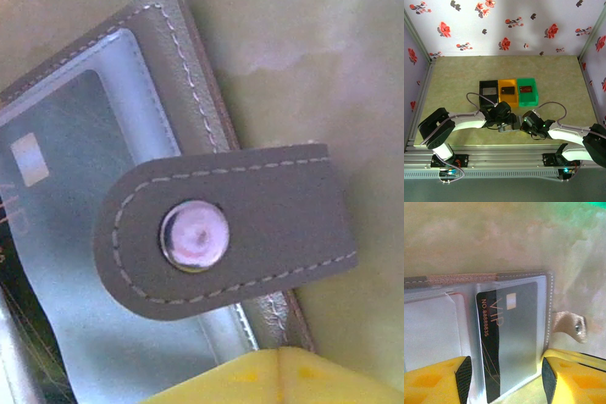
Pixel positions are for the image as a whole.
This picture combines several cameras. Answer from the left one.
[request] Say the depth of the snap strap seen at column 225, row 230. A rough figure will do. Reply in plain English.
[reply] Roughly 7cm from the viewpoint.
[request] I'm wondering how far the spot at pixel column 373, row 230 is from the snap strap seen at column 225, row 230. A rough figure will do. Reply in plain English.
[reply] About 3cm, straight-line.
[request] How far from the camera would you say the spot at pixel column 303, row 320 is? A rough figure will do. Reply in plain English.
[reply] About 9cm from the camera.
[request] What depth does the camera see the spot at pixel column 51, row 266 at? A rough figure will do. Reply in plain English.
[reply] Close to 12cm.
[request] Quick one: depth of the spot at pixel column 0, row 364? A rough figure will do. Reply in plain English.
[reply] Approximately 14cm.
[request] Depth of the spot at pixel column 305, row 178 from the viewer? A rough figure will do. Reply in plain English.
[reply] About 7cm from the camera.
